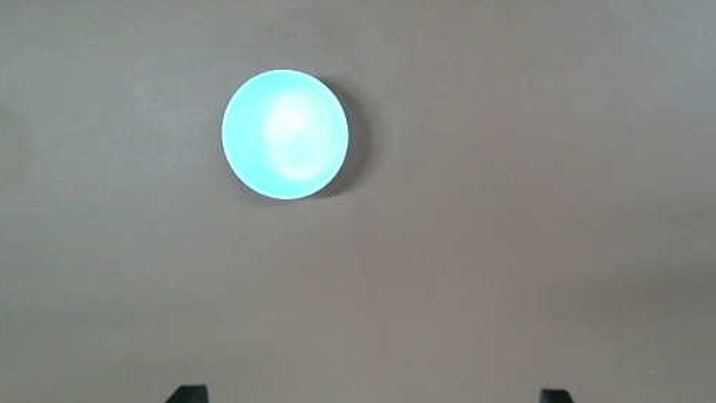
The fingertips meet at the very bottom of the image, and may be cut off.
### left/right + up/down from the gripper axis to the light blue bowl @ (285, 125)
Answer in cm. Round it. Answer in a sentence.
Move 12 cm left and 8 cm up.

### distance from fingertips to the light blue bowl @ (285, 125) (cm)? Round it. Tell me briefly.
About 43 cm straight-line.

